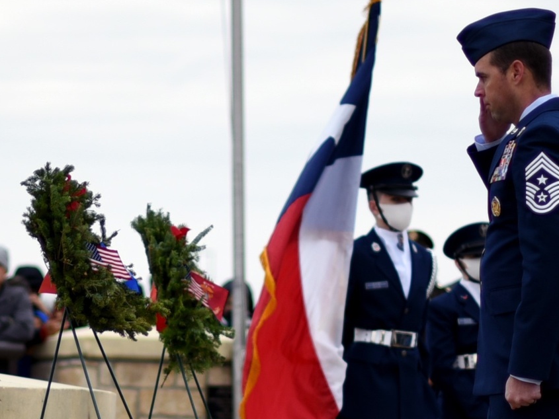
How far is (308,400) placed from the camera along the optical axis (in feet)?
38.0

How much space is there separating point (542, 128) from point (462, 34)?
83 centimetres

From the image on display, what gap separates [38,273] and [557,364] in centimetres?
1174

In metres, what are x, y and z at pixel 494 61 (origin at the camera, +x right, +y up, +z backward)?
(0.69, 0.48, -6.76)

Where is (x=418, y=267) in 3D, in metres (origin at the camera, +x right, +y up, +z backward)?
(0.82, -0.34, -12.48)

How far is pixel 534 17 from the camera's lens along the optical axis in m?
6.79

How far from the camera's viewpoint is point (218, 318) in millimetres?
9375

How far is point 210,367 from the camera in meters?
9.28

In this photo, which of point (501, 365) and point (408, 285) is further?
point (408, 285)

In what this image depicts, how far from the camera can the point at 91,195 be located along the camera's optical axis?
26.8 feet

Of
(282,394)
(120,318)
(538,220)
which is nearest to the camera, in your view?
(538,220)

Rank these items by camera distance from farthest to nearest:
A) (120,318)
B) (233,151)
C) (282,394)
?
(233,151) > (282,394) > (120,318)

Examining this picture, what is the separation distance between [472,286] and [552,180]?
22.2 feet

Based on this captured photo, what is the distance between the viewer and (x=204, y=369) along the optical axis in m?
9.29

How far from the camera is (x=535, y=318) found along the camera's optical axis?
6.17m

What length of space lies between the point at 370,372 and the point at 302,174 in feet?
4.45

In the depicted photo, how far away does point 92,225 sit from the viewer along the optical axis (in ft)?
26.7

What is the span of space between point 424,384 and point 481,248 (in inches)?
50.8

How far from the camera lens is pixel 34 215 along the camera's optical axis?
790 centimetres

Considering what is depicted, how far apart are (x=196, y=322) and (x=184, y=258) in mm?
281

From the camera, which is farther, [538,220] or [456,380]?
[456,380]

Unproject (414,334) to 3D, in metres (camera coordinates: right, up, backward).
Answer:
(0.78, -0.72, -12.13)
